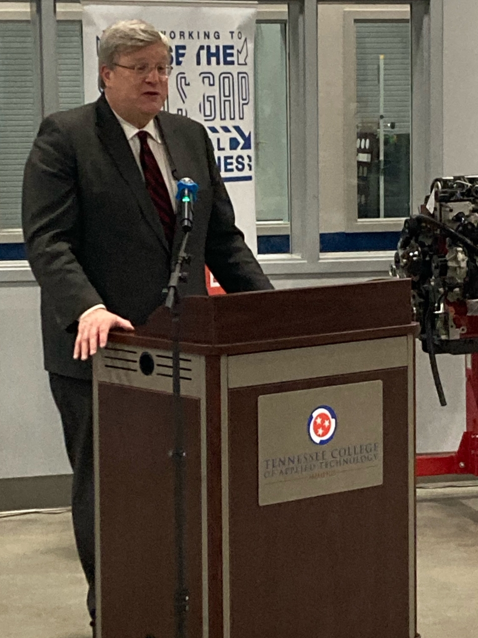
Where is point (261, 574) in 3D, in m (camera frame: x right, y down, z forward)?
(0.06, 0.63, 3.19)

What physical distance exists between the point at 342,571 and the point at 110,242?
3.58 feet

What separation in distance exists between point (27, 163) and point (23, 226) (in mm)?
198

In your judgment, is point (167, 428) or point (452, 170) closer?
point (167, 428)

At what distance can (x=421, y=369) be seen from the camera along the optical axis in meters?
5.97

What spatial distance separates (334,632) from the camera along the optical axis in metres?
3.35

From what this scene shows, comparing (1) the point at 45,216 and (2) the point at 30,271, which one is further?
(2) the point at 30,271

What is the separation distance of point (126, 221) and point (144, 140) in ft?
0.81

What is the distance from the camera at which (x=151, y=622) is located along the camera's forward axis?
3.32 m

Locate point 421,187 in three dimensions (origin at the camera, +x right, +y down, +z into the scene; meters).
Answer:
(0.85, -0.61, 6.05)

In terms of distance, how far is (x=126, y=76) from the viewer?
3.52 meters

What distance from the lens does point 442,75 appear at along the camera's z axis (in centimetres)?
593

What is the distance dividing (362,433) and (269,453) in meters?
0.30

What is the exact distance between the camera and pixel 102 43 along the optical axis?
11.7 ft

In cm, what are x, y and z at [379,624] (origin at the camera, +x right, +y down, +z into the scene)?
(37, 81, 345)

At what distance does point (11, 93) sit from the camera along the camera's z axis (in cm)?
593

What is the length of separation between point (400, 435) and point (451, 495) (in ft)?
8.18

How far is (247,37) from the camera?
551 cm

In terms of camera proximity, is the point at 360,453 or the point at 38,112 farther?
the point at 38,112

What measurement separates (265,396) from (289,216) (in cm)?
299

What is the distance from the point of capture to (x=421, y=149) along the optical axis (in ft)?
19.9
